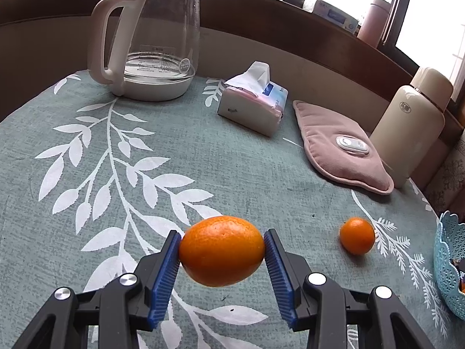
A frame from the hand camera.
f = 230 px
(1) Which of the tall cream flask or the small orange at (221, 251) could a straight wire from the camera reach using the shorter length?
Solution: The small orange
(2) Suppose the tissue pack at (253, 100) stays put and the tall cream flask is blown toward it. Would the tall cream flask drift to the right in the photo?
Solution: No
(3) To keep a tool well away from the tissue pack, on which side of the tall cream flask should it wait, left or right in the image?
Solution: Right
(4) A tally swapped the sizes of the two items. Which item, the small orange at (221, 251) or the tissue pack, did it record as the small one?
Solution: The tissue pack
(5) Which statement about distance from the camera is true: the small orange at (221, 251) is nearer or the tall cream flask is nearer?
Solution: The small orange is nearer
(6) If an opening were sized for the small orange at (221, 251) but the tissue pack needed to pass through, would it be too wide or too narrow?
Solution: Too narrow
